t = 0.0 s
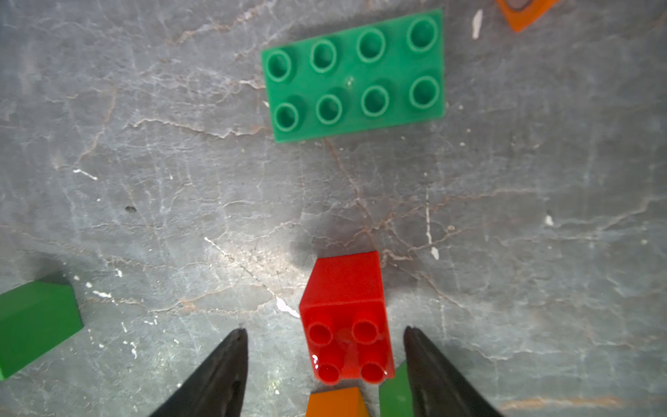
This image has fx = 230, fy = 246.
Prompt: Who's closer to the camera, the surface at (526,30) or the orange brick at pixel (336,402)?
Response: The surface at (526,30).

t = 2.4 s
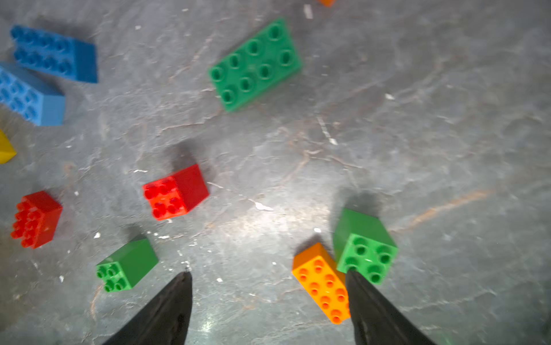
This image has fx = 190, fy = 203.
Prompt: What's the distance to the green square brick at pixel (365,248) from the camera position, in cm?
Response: 13.5 centimetres.

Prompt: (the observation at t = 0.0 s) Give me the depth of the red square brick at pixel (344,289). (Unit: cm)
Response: 9.4 centimetres.

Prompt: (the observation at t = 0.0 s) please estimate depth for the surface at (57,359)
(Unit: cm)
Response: 17.5 centimetres.

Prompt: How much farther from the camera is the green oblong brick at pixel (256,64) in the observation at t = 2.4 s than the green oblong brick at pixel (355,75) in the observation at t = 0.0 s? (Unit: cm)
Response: 5.3 centimetres.

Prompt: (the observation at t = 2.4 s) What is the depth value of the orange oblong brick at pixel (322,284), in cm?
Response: 17.4 centimetres.

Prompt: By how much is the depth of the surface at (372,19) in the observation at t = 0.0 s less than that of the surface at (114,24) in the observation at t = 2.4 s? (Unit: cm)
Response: 7.3 centimetres.

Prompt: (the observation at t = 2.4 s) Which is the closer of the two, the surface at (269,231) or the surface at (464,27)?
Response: The surface at (464,27).

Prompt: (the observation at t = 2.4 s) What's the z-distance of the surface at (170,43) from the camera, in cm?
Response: 16.4 centimetres.

